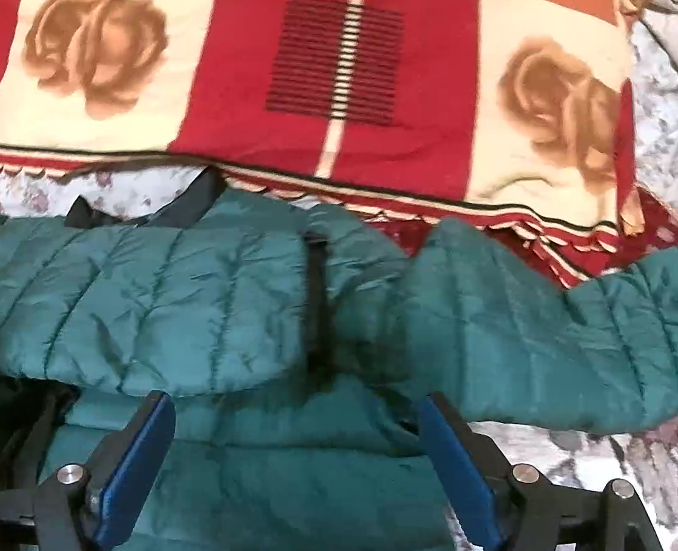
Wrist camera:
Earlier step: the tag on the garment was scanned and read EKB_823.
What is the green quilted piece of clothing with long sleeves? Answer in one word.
Jacket
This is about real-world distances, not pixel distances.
How much distance lies between the spot at pixel (531, 274) and the spot at pixel (16, 215), point to point? No need to be exact.
Approx. 21 inches.
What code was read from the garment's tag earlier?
The code read from the tag was EKB_823.
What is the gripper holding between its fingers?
The gripper is not holding anything between its open fingers.
Work out how far the point at (317, 293) is from the camera's viewpoint. No need to be exact.
Approx. 9 inches.
Say the depth of the spot at pixel (27, 179). No need to be exact.
Approx. 12 inches.
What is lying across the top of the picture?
It is a red and cream blanket with a rose pattern.
What distance is the spot at pixel (412, 496) from the camera at? No need to be exact.
Approx. 6 inches.
